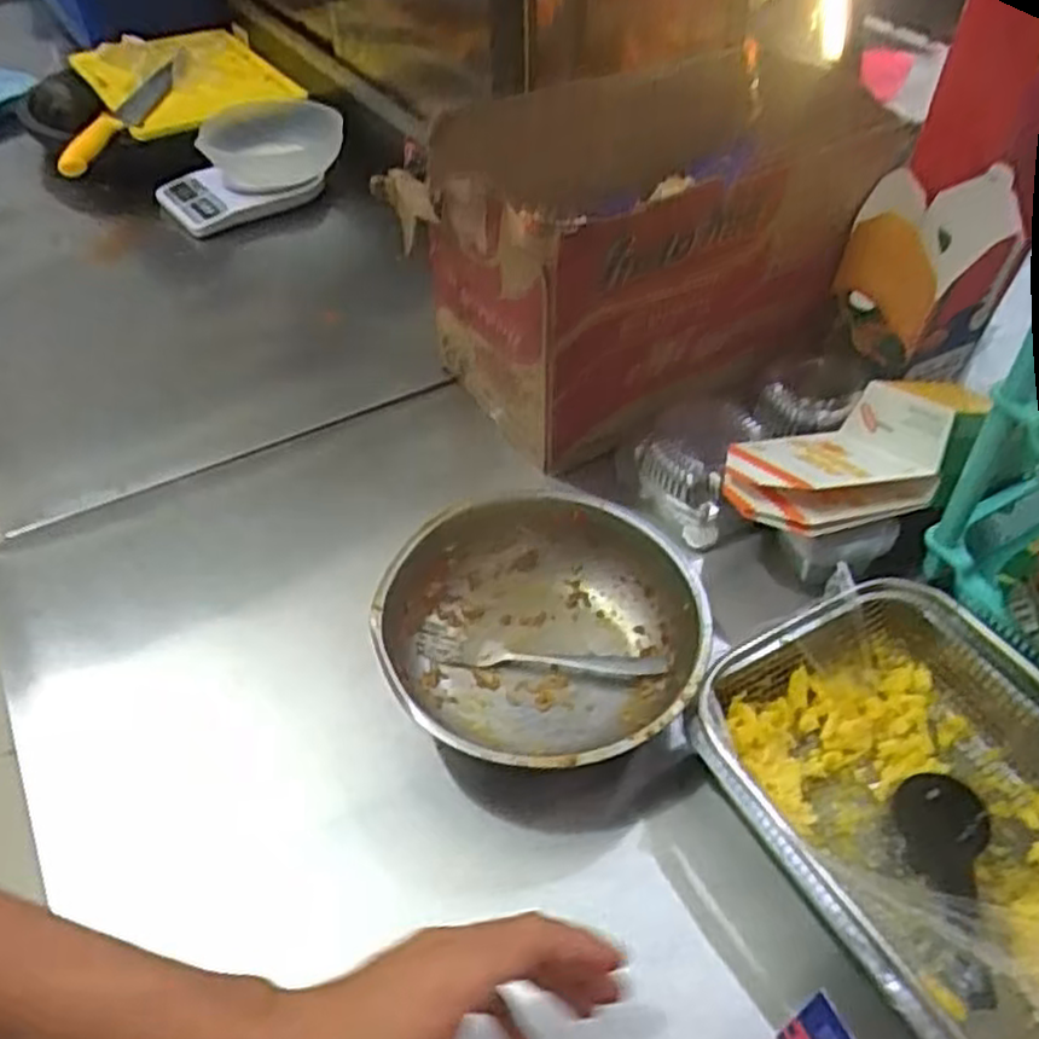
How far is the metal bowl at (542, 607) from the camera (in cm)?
63.4
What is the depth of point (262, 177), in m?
1.141
